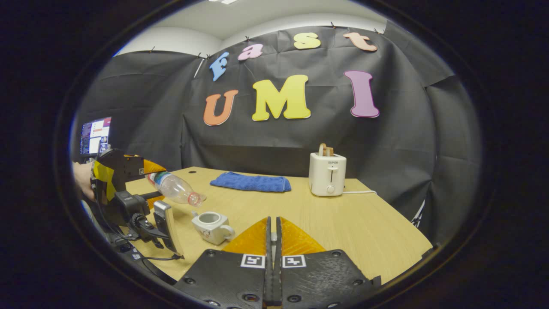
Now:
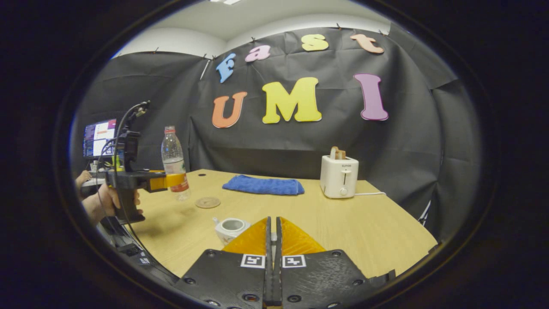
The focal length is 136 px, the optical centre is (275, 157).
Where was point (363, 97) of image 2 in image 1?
[353, 94]
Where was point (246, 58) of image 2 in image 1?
[239, 57]
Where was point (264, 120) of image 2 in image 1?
[254, 117]
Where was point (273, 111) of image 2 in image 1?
[263, 108]
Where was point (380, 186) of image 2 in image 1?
[370, 185]
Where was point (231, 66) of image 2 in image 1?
[224, 64]
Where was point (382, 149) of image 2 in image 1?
[373, 147]
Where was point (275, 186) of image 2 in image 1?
[261, 183]
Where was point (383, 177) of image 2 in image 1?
[374, 176]
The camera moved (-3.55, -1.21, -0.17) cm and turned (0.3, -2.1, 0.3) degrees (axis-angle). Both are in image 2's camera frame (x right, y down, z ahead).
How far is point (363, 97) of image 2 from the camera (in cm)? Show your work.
Same point in image 1: (353, 94)
Lens distortion: too large to triangulate
Depth ≈ 50.6 cm
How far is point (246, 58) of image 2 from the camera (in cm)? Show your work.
Same point in image 1: (239, 57)
Lens distortion: too large to triangulate
Depth ≈ 81.4 cm
